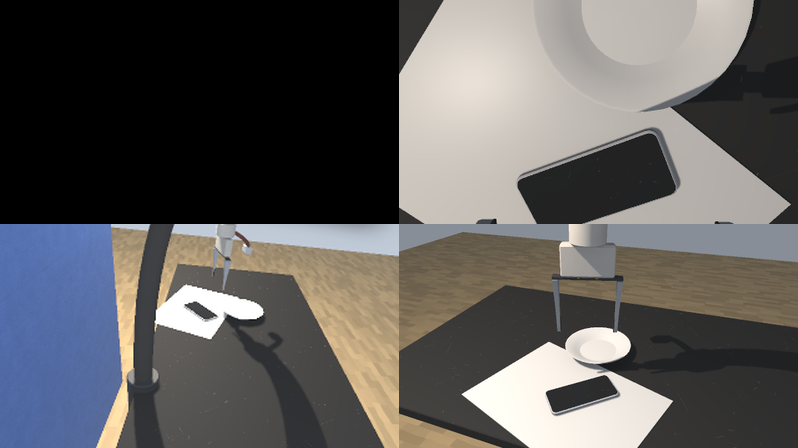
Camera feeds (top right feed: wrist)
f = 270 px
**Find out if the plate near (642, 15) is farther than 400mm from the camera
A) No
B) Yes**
A) No

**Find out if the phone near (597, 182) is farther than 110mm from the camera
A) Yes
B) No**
A) Yes

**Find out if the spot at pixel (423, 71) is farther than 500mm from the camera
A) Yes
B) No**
B) No

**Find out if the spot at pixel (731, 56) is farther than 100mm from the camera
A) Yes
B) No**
A) Yes

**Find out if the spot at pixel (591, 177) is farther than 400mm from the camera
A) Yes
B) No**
B) No

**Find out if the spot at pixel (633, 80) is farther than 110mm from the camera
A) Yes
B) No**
A) Yes

